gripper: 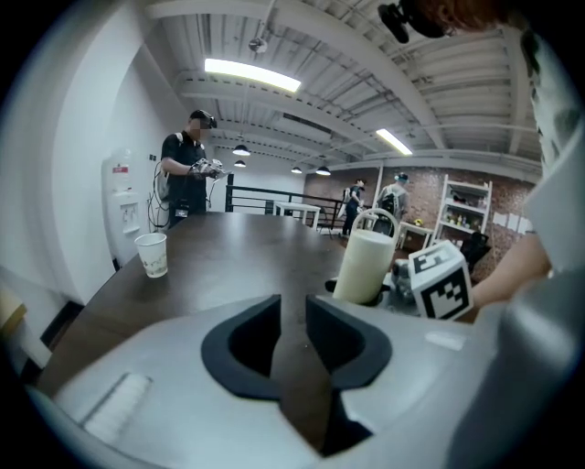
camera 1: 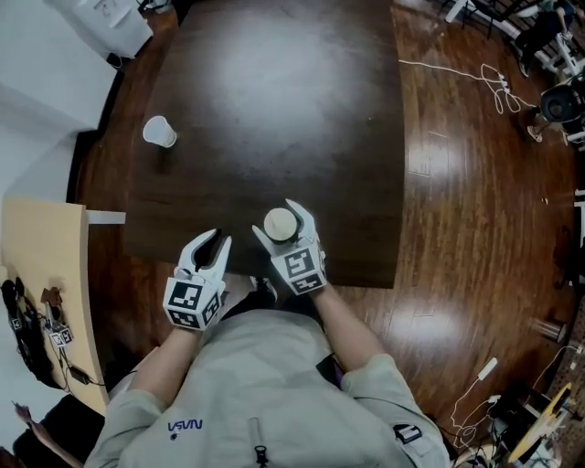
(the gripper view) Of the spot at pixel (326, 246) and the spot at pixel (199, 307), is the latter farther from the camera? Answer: no
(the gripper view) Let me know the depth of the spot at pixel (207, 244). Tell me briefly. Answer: Around 45.4 cm.
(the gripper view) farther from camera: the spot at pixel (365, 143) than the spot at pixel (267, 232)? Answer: yes
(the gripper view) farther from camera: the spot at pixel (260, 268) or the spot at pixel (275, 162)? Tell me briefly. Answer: The spot at pixel (275, 162), I'd say.
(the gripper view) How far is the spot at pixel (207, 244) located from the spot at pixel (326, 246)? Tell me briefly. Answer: 48.1 cm or so.
